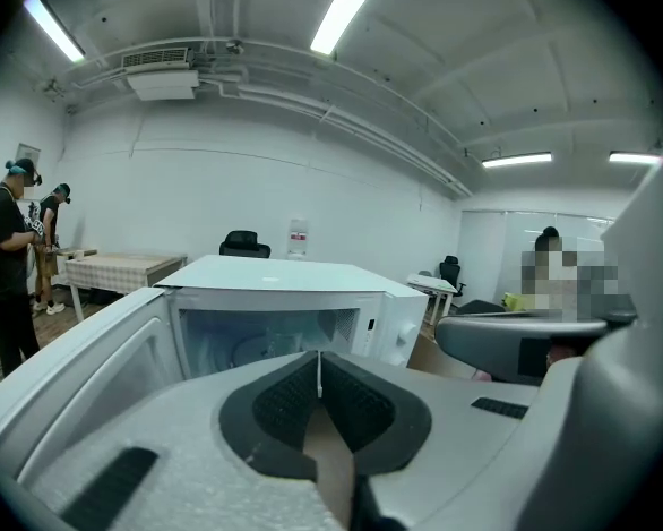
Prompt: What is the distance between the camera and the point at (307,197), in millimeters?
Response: ~2309mm.

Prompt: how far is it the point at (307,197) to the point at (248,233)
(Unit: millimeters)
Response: ~1186mm.

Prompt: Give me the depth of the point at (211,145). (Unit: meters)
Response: ~1.682m.

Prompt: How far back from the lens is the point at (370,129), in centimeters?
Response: ~199.4cm.

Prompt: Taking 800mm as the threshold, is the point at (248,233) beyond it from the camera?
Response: Yep.

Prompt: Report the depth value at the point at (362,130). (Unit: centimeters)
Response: ~201.9cm.

